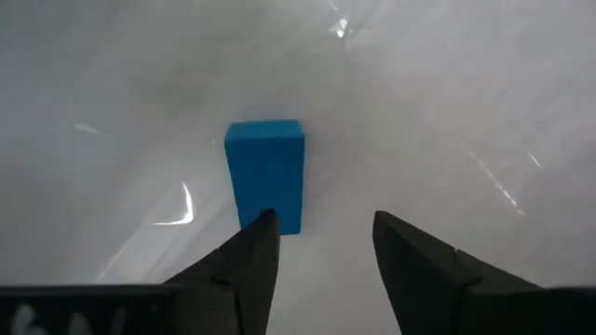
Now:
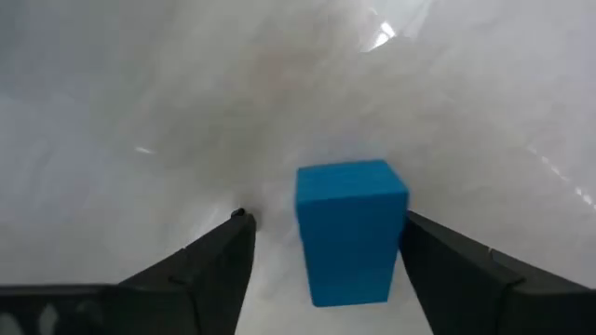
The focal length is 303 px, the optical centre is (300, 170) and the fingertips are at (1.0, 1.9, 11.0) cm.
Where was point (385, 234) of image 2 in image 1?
[292, 167]
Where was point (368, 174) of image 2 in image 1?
[281, 126]
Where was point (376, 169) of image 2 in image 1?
[289, 124]
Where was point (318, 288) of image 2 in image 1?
[243, 208]
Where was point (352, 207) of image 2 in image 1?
[269, 149]
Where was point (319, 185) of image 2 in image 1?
[245, 131]
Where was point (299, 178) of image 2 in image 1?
[229, 128]
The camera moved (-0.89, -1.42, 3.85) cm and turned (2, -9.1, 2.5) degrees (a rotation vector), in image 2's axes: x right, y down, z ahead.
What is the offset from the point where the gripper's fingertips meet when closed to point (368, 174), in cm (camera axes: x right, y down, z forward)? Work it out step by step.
Match in image 1: (281, 126)
Lens distortion: small
Corrected for the turn = (281, 126) rotated by (-2, 9.1, -2.5) degrees = (328, 136)
Parallax in x = 328 − 368 = -40 px
Pixels from centre = 328 − 300 = 28 px
Depth = (focal length × move right − pixels from centre × move ahead) ÷ parallax = (303 × (-0.89) − 28 × 3.85) ÷ (-40) = (-269.67 − 107.8) ÷ (-40) = -377.47 ÷ (-40) = 9.4 cm
Right of the camera = (x − centre x) × depth ÷ focal length = (368 − 300) × 9.4 ÷ 303 = 2.1 cm
Down from the camera = (y − centre y) × depth ÷ focal length = (174 − 170) × 9.4 ÷ 303 = 0.1 cm
From the fingertips = (right, down, depth) − fingertips = (2.1, 0.1, 9.4) − (1.0, 1.9, 11.0) = (1.1, -1.8, -1.6) cm
Would the fingertips close on that exact spot? no
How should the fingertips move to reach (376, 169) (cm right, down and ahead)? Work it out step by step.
Match in image 1: (289, 124)
Lens distortion: small
Corrected for the turn = (289, 124) rotated by (-2, 9.1, -2.5) degrees = (335, 134)
Parallax in x = 335 − 376 = -41 px
Pixels from centre = 335 − 300 = 35 px
Depth = (focal length × move right − pixels from centre × move ahead) ÷ parallax = (303 × (-0.89) − 35 × 3.85) ÷ (-41) = (-269.67 − 134.75) ÷ (-41) = -404.42 ÷ (-41) = 9.9 cm
Right of the camera = (x − centre x) × depth ÷ focal length = (376 − 300) × 9.9 ÷ 303 = 2.5 cm
Down from the camera = (y − centre y) × depth ÷ focal length = (169 − 170) × 9.9 ÷ 303 = 0.0 cm
From the fingertips = (right, down, depth) − fingertips = (2.5, 0.0, 9.9) − (1.0, 1.9, 11.0) = (1.5, -1.9, -1.1) cm
Would the fingertips close on that exact spot? no
